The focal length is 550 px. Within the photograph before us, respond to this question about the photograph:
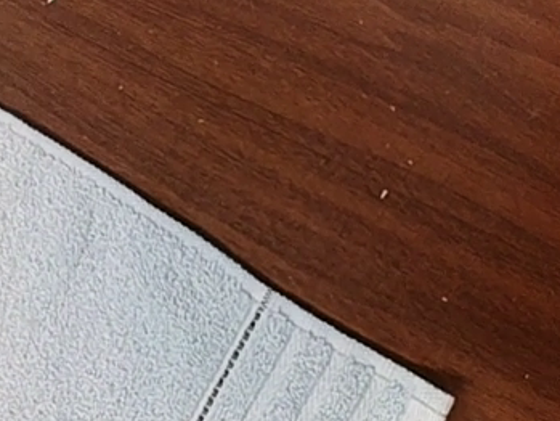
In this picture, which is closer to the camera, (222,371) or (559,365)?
(559,365)

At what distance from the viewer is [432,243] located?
0.536 ft

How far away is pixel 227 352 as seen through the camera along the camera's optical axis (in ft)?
0.57

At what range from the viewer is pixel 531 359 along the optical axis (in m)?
0.15

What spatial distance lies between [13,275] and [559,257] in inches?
7.65

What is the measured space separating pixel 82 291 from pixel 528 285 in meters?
0.15

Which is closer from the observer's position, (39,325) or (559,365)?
(559,365)

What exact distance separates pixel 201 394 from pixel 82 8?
6.09 inches

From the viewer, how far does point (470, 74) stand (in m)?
0.17

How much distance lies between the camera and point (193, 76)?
187 millimetres

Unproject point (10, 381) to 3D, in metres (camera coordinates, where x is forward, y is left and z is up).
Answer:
(0.188, 0.107, -0.063)

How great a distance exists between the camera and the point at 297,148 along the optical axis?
0.577ft

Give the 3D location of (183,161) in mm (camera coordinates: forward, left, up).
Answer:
(184, 33, 17)

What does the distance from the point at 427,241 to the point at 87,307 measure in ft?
0.39

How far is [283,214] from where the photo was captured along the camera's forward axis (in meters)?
0.17

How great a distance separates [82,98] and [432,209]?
134mm

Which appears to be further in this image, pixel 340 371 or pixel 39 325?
pixel 39 325

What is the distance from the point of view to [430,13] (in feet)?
0.56

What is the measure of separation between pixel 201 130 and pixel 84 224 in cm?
5.3

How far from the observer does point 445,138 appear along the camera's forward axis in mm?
166

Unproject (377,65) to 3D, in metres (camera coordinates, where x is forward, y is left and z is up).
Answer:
(0.174, -0.031, 0.048)
